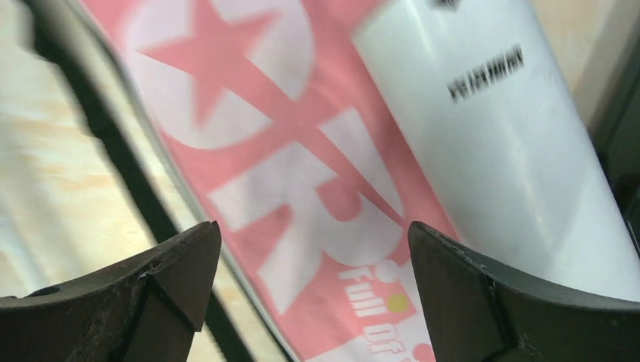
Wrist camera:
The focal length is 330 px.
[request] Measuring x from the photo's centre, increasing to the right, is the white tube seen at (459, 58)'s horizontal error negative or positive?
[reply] positive
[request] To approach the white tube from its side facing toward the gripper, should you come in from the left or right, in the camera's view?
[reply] left
